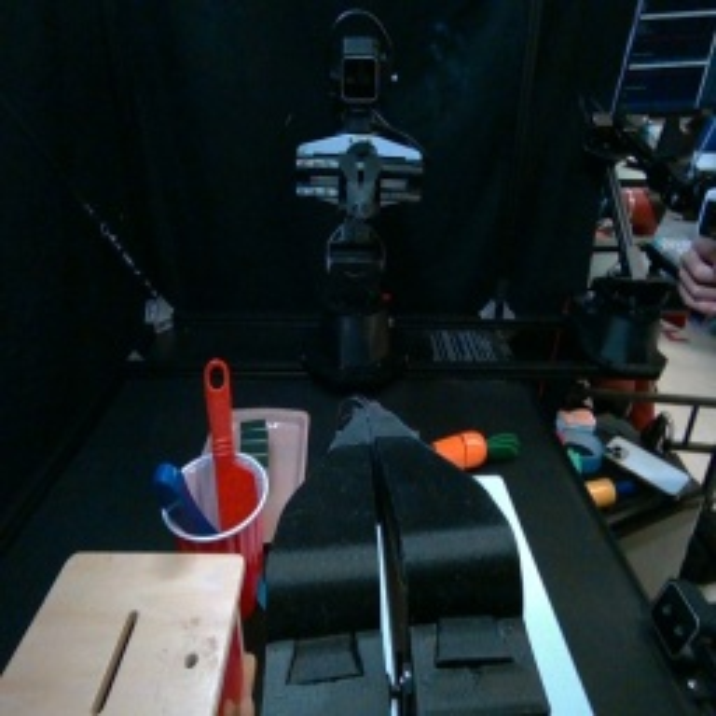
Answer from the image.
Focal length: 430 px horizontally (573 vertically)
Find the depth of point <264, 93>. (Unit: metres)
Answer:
About 0.816m.
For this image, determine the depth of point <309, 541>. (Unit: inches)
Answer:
That's 3.1in.
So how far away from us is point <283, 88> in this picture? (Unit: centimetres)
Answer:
Looks like 81.2cm.
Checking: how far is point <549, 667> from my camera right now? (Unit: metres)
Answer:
The camera is 0.388m from point <549, 667>.
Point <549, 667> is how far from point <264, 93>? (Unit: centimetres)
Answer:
The distance is about 81.0cm.
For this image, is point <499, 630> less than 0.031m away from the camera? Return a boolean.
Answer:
false
